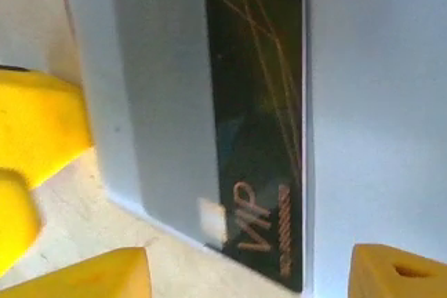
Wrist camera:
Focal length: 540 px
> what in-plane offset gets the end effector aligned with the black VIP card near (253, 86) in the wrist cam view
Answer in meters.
Right by 0.001 m and up by 0.021 m
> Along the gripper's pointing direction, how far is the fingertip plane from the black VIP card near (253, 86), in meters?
0.030 m
